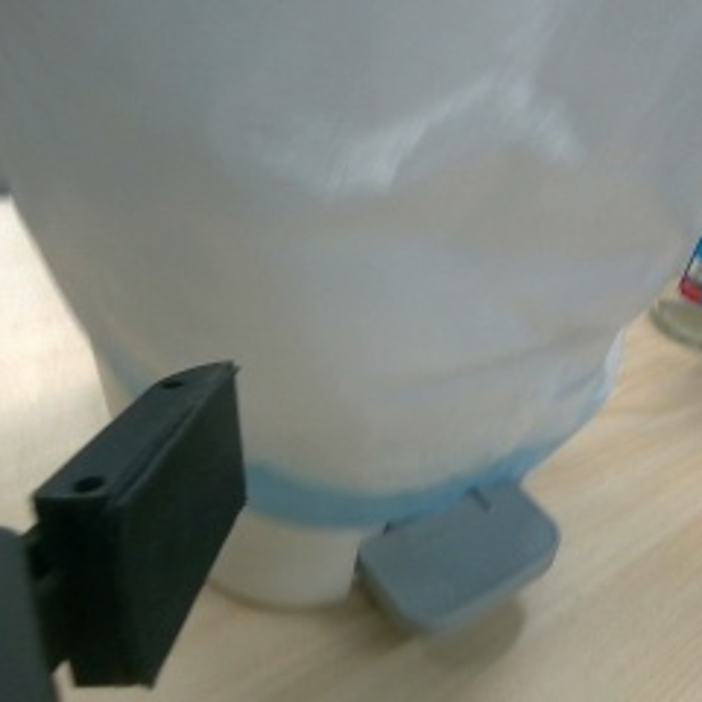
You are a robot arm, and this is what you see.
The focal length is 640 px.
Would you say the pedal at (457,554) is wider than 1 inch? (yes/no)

yes

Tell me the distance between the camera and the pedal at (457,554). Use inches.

approximately 8 inches

